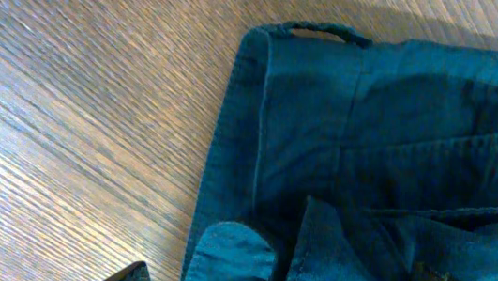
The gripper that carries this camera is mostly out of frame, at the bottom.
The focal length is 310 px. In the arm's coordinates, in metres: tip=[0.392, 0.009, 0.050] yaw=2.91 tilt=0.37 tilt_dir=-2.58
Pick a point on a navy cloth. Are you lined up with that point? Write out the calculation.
Navy cloth: pixel (395, 160)
Going straight down, the gripper lands at: (251, 219)
Gap right in the image ≈ 0.079 m
Gap up in the image ≈ 0.026 m
Image right, in the arm's axes = (cos(yaw), sin(yaw)) = (cos(2.91), sin(2.91)) = (-0.973, 0.230)
Image up, in the arm's axes = (-sin(yaw), cos(yaw)) = (-0.230, -0.973)
Move = gap right × image right + gap up × image up = 0.079 × (-0.973, 0.230) + 0.026 × (-0.230, -0.973) = (-0.083, -0.007) m
Target = tip + move = (0.392, 0.009) + (-0.083, -0.007) = (0.309, 0.002) m
Length of the move = √((-0.083)² + (-0.007)²) = 0.083 m
Lined up (within 0.02 m)? 0.083 ≥ 0.02, so no
